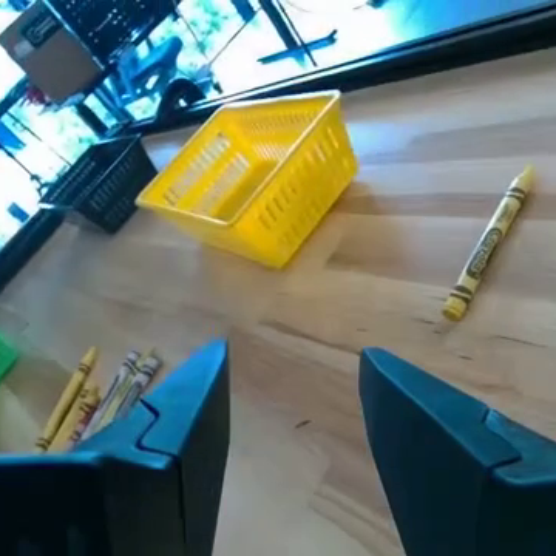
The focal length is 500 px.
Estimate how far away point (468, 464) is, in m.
0.064
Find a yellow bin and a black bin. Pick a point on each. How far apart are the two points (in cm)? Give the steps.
Yellow bin: at (215, 200), depth ≈ 42.2 cm
Black bin: at (99, 187), depth ≈ 51.6 cm
Offset in the image plane ≈ 13.1 cm
Depth offset = 51.6 - 42.2 = 9.4 cm
Straight-line distance = sqrt(offset in the image plane^2 + depth offset^2) = sqrt(13.1^2 + 9.4^2) = 16.1 cm
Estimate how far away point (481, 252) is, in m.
0.231
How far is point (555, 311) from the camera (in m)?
0.198
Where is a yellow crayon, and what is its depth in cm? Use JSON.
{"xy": [459, 300], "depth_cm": 22.1}
